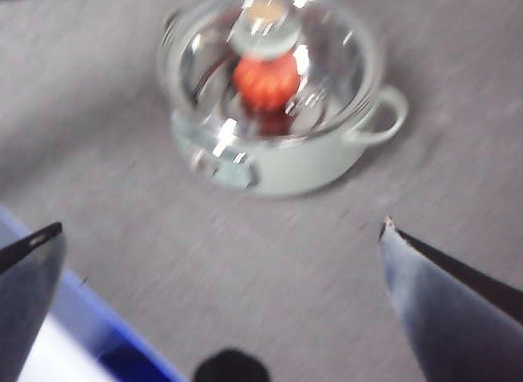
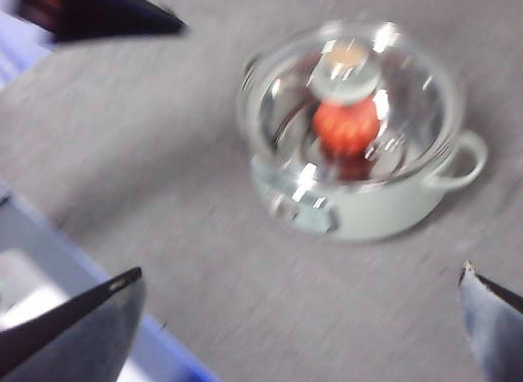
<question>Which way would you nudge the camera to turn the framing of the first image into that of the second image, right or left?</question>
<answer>Left.</answer>
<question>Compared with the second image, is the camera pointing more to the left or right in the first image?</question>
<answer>Right.</answer>
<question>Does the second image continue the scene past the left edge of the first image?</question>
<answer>Yes.</answer>
